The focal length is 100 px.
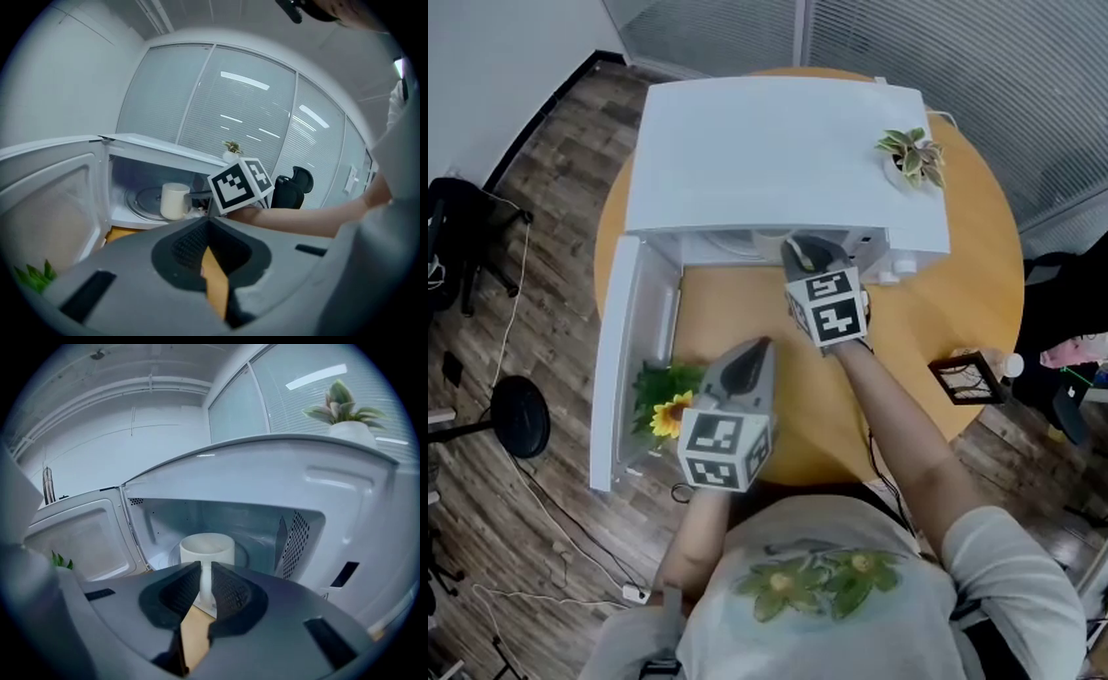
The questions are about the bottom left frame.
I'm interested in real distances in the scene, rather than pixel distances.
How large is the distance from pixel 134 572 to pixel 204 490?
30.7cm

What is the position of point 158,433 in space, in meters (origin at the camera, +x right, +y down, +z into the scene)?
(-0.866, -1.369, 1.351)

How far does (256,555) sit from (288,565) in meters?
0.187

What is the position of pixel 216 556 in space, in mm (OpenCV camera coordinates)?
(9, 55, 118)

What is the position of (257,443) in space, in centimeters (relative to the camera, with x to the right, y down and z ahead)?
(2.3, -3.2, 3.8)

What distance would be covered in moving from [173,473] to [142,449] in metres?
1.946

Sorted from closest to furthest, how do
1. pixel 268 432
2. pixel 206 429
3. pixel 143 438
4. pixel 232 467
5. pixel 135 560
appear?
pixel 232 467, pixel 135 560, pixel 268 432, pixel 143 438, pixel 206 429

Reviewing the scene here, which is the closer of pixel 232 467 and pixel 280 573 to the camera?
pixel 232 467

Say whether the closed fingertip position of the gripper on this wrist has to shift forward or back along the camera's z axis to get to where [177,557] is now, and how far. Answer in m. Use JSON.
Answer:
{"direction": "forward", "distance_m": 0.146}

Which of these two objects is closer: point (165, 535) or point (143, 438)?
point (165, 535)

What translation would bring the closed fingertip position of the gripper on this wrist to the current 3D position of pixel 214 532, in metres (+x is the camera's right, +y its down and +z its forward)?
(0.031, 0.027, 0.287)

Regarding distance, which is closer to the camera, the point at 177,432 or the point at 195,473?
the point at 195,473

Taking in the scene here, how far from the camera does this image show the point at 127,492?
17.1 cm

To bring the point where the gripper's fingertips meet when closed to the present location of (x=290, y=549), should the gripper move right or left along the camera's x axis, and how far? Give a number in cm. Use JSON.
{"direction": "right", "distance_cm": 9.2}

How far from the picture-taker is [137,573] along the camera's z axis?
21.5 cm

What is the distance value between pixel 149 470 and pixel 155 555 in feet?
0.827

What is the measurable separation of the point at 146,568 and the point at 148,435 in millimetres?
2013

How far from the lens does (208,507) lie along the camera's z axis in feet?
1.286

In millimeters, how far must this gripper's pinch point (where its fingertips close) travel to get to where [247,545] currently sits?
225

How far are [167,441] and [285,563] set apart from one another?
2025 mm

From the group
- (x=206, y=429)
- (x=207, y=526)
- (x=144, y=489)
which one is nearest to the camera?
(x=144, y=489)

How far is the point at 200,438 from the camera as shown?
5.250ft

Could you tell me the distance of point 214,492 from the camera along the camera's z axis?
0.060 metres

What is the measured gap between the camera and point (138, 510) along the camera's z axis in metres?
0.206

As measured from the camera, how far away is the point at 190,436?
1.536m

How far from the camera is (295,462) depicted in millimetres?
32

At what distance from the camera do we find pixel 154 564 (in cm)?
22.5
